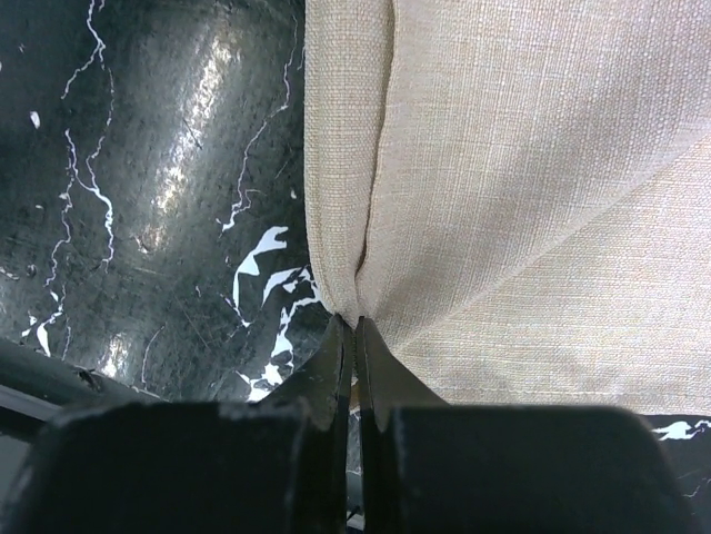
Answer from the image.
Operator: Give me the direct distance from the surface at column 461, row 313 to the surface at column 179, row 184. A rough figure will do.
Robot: 4 in
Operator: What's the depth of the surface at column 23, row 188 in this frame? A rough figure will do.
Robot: 5 in
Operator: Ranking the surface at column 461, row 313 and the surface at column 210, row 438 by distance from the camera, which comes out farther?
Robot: the surface at column 461, row 313
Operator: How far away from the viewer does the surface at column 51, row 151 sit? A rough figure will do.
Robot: 5 in
